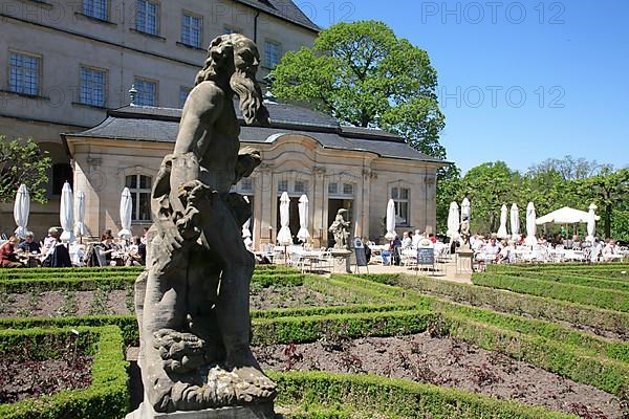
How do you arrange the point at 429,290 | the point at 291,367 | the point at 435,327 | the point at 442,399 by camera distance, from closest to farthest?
the point at 442,399, the point at 291,367, the point at 435,327, the point at 429,290

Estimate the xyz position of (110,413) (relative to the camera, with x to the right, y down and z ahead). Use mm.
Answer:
(-1806, 1806, 5242)

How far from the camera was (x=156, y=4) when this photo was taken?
35.7 metres

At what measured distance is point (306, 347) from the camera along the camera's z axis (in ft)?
29.1

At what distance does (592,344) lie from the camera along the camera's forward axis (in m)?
8.47

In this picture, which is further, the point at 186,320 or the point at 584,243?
the point at 584,243

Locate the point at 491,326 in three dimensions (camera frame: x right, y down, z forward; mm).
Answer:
(2725, 1803, 9133)

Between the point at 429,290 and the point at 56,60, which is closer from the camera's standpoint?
the point at 429,290

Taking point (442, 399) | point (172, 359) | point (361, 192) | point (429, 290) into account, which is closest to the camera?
point (172, 359)

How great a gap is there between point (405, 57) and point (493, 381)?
31333 millimetres

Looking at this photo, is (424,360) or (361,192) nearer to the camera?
(424,360)

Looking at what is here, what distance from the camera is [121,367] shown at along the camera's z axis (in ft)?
20.0

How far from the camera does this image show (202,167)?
4.44m

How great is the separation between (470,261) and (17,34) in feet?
79.3

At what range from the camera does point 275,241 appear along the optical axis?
2573 centimetres

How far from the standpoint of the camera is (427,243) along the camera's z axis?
23.7m

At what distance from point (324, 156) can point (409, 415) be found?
2177 centimetres

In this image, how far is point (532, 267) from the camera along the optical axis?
19.2 m

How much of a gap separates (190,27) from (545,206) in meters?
28.0

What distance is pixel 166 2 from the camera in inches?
1416

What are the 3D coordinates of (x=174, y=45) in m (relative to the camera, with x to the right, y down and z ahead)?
(-8.62, -10.11, 36.47)

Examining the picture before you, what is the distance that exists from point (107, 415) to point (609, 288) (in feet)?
43.9

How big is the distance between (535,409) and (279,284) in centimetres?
1002
